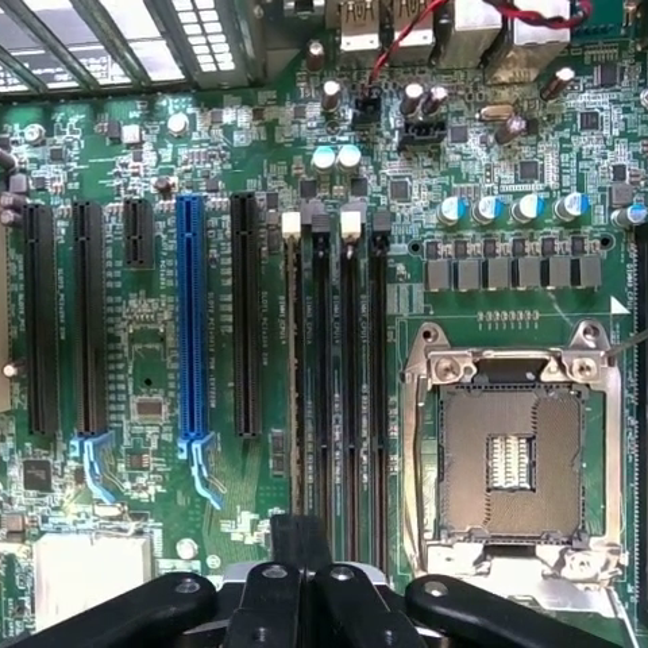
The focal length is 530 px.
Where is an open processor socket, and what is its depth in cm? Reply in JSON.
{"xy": [513, 461], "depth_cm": 19.4}
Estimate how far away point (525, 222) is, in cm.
19.2
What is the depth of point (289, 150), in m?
0.202
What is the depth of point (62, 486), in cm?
21.4
